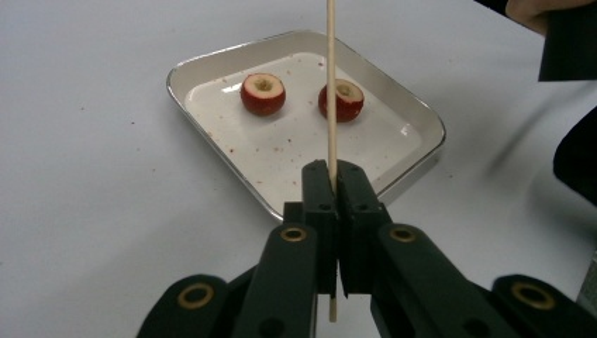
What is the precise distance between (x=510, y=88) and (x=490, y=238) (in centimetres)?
19.7

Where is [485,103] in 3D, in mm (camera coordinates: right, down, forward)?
(170, -60, 278)

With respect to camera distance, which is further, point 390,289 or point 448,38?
point 448,38

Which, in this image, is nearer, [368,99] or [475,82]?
[368,99]

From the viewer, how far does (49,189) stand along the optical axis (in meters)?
0.15

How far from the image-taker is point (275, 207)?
167 mm

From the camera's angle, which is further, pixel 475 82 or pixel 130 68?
pixel 475 82

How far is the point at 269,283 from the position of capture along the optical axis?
0.06m

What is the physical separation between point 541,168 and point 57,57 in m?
0.37

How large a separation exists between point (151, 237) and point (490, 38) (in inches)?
16.71

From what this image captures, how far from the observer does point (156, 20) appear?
10.23 inches

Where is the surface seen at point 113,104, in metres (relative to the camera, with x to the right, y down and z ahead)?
(-0.118, -0.041, 0.194)

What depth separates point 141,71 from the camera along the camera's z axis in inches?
8.59

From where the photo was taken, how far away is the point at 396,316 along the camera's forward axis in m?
0.07

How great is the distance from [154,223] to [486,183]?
214mm

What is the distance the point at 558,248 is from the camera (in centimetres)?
18.9

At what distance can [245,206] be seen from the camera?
167 mm
